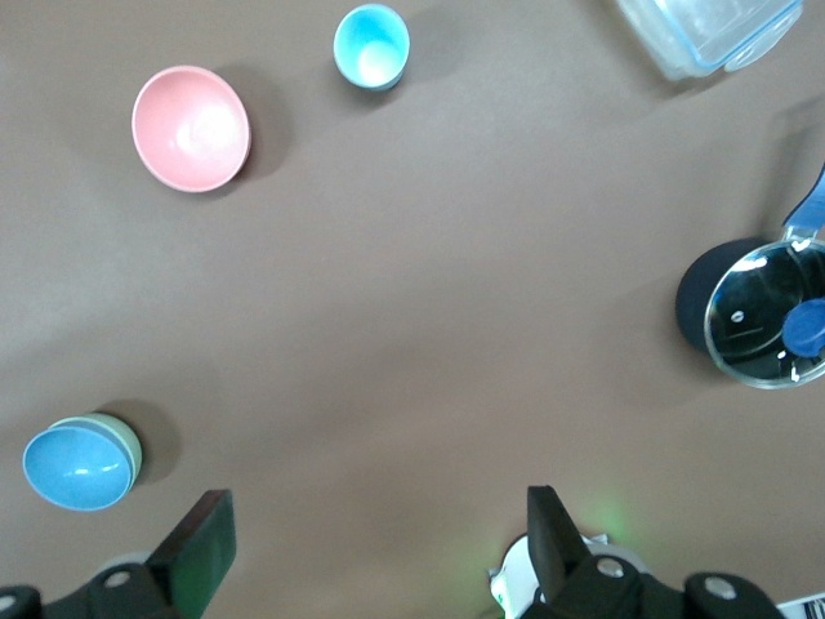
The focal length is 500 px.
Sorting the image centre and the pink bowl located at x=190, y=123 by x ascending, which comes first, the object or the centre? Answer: the object
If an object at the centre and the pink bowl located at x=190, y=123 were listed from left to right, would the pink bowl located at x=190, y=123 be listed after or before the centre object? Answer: before
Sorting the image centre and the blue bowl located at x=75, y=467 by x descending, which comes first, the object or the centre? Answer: the centre
